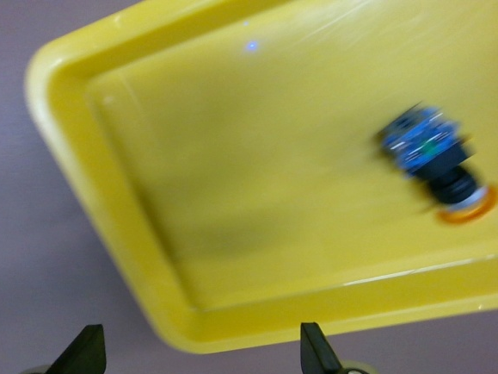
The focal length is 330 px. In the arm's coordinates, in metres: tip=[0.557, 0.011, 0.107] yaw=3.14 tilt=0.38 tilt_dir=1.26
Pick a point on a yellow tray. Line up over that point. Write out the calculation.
Yellow tray: at (208, 127)
Where the gripper would land: (225, 220)
Error right in the picture ≈ -0.012 m
Error up in the picture ≈ 0.073 m
Picture right, in the arm's axes = (cos(yaw), sin(yaw)) = (cos(3.14), sin(3.14)) = (-1.000, 0.002)
Picture up, in the arm's axes = (-sin(yaw), cos(yaw)) = (-0.002, -1.000)
Move = error right × picture right + error up × picture up = -0.012 × (-1.000, 0.002) + 0.073 × (-0.002, -1.000) = (0.012, -0.073) m
Goal = tip + move = (0.557, 0.011) + (0.012, -0.073) = (0.569, -0.062) m
Length of the move = √(0.012² + (-0.073)²) = 0.074 m
Lined up to begin with (within 0.02 m)? 0.074 ≥ 0.02, so no
